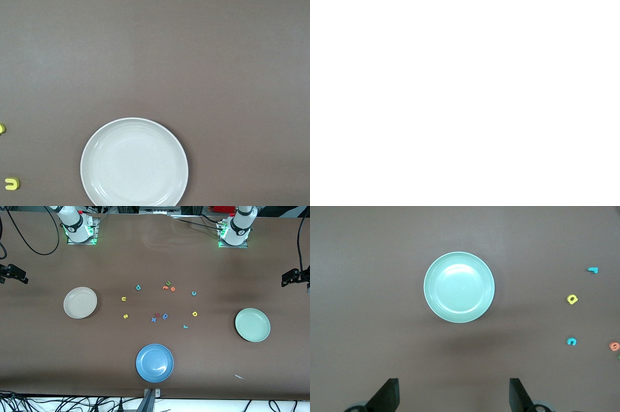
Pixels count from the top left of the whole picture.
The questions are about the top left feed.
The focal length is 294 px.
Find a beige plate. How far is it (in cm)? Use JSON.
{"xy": [134, 170], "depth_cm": 55.3}
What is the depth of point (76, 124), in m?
0.553
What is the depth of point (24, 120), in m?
0.558
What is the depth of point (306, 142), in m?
0.536
